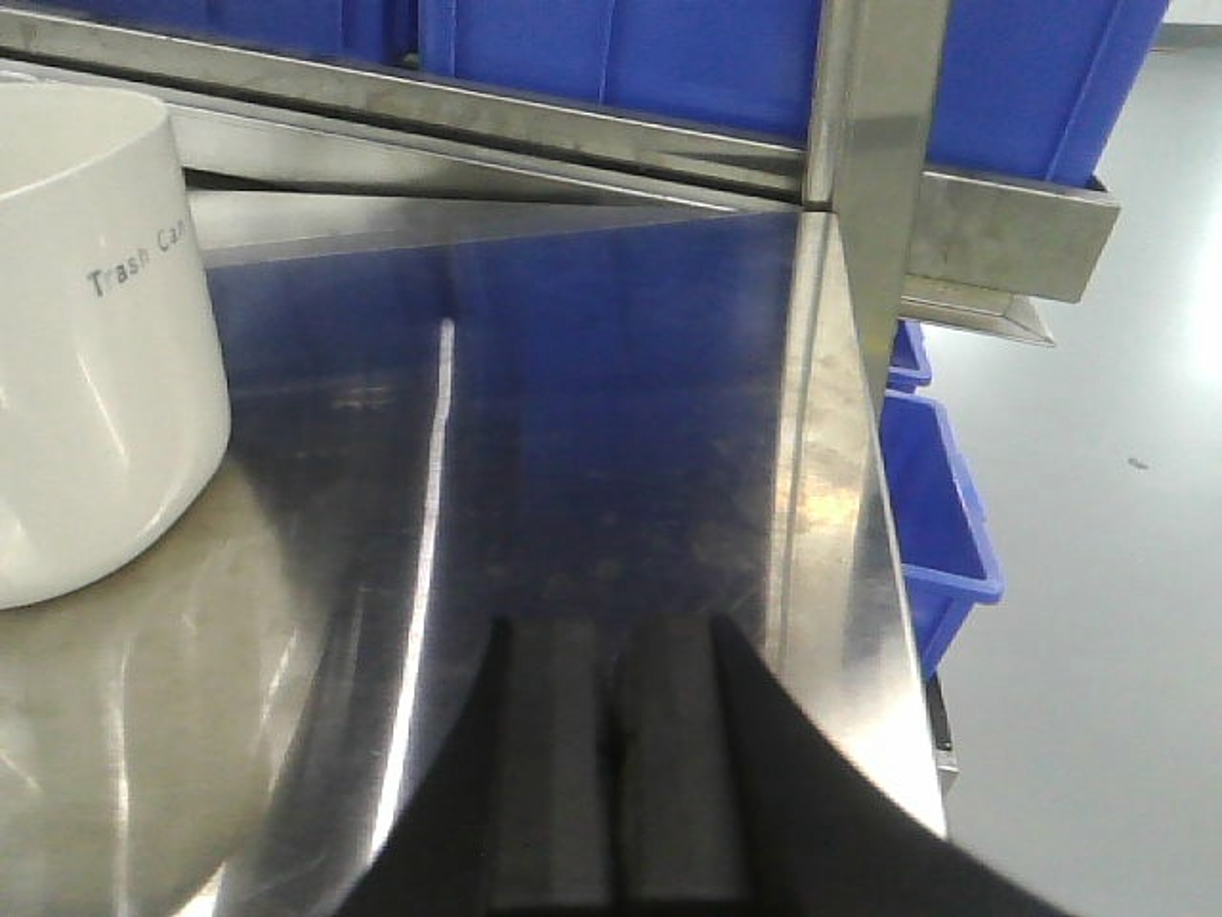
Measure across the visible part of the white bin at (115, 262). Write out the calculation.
Actual size ≈ 14.9 cm
Edges: (115, 88), (115, 570)
Apparent size = 570 − 88 = 482 px
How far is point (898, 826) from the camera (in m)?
0.07
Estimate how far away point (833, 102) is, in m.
0.56
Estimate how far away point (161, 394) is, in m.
0.28
